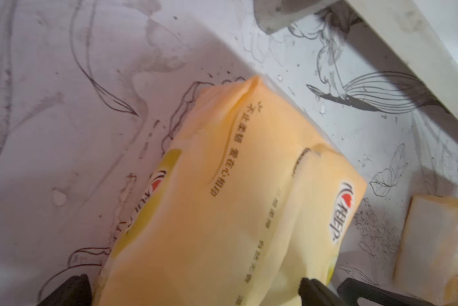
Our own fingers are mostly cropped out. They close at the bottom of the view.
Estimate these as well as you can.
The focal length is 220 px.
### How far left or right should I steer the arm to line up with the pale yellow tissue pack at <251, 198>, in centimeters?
About 2.1 cm to the right, I think.

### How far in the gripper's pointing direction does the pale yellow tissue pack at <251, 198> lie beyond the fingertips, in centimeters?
Approx. 0.9 cm.

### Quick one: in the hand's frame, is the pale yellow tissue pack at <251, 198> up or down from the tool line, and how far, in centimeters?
It's 3.8 cm up.

